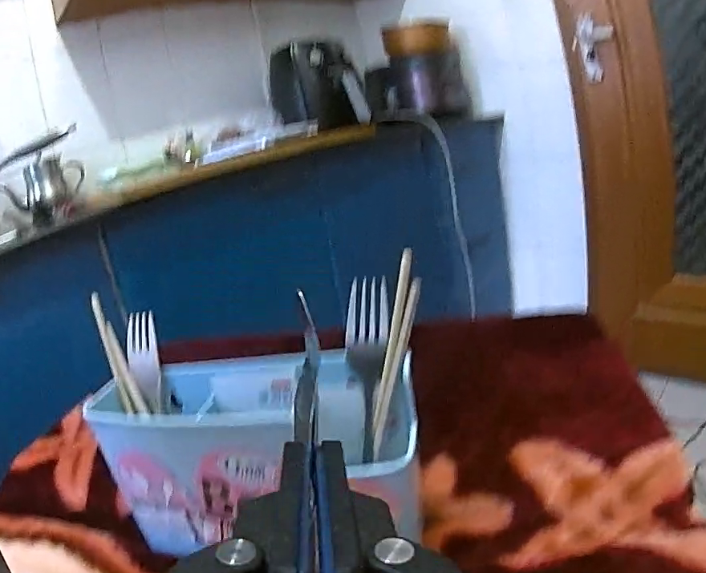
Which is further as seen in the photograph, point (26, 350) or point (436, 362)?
point (26, 350)

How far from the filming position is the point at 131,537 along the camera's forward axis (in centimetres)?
29.2

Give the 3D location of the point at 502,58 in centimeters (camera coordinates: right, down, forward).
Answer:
(48.1, -72.1, 138.7)

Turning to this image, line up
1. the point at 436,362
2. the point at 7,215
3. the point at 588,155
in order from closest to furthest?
the point at 436,362 → the point at 7,215 → the point at 588,155

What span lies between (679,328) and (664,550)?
1.25 metres

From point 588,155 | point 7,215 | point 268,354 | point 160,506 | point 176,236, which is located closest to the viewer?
point 160,506

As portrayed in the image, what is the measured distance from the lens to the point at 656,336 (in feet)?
4.08

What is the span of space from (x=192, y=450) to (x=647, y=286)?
1372 mm

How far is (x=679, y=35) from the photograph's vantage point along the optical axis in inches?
36.55

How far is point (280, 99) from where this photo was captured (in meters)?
1.30

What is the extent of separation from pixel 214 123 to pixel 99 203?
2.418 feet

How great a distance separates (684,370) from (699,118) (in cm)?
71.2

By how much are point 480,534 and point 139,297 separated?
0.70 m

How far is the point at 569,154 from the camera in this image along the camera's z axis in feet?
4.47

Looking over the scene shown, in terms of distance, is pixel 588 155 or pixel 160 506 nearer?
pixel 160 506

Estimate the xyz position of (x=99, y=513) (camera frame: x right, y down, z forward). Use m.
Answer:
(-0.200, 0.180, 0.324)

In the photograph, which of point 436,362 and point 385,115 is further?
point 385,115

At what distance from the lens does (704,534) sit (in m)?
0.20

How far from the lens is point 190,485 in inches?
9.64

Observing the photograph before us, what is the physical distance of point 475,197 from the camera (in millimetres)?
1456

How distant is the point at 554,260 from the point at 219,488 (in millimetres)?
1499

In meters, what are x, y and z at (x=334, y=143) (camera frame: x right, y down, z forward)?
(-0.036, -0.299, 0.999)

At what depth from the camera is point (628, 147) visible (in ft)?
3.74
